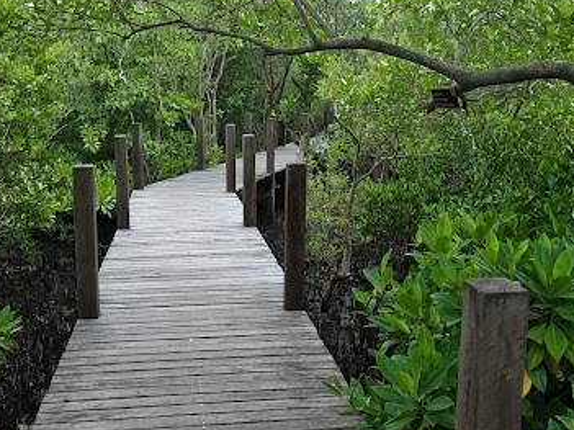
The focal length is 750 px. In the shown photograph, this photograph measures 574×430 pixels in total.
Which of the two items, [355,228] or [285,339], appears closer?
[285,339]

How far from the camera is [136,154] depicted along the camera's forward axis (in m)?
10.8

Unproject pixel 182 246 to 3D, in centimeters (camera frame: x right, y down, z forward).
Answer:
(-100, 29, 718)

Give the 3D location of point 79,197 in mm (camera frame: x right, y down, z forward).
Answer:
(-1343, -118, 4847)

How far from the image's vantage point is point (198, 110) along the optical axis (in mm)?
14400

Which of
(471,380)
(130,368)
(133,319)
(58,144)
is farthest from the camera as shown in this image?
(58,144)

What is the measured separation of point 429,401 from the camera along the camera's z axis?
274 cm

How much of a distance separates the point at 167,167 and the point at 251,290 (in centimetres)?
808

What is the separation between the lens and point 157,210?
916 centimetres

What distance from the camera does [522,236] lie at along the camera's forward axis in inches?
132

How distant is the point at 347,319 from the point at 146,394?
16.0 feet

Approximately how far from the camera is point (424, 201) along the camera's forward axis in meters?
6.50

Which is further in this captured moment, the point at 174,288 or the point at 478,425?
the point at 174,288

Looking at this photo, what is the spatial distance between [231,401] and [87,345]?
123cm

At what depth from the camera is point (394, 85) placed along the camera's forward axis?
6.47m

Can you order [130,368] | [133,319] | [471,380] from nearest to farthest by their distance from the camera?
[471,380] → [130,368] → [133,319]

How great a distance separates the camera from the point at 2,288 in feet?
30.6

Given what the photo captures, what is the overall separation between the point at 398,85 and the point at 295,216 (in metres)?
2.15

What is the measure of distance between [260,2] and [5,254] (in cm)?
673

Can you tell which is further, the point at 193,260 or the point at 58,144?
the point at 58,144

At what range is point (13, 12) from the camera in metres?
4.15

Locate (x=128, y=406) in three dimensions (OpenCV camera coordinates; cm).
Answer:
(-76, 90, 364)

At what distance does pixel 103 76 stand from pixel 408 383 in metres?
9.91
